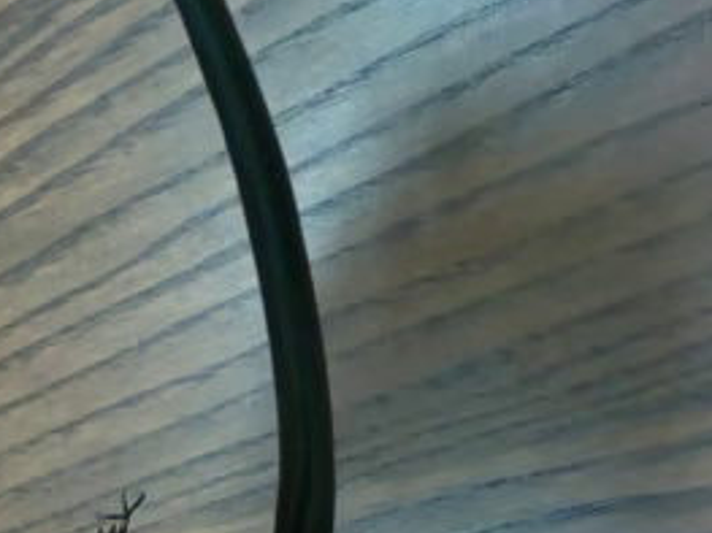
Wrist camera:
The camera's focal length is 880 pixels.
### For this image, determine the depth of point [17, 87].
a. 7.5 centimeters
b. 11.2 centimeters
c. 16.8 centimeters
c. 16.8 centimeters

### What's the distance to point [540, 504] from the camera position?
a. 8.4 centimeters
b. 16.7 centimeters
b. 16.7 centimeters

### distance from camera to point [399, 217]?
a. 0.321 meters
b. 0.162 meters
b. 0.162 meters

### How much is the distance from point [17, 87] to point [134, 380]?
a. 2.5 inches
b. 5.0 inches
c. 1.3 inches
a. 2.5 inches

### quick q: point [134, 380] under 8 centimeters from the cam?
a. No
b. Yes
a. No

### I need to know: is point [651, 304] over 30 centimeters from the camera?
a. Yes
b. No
b. No

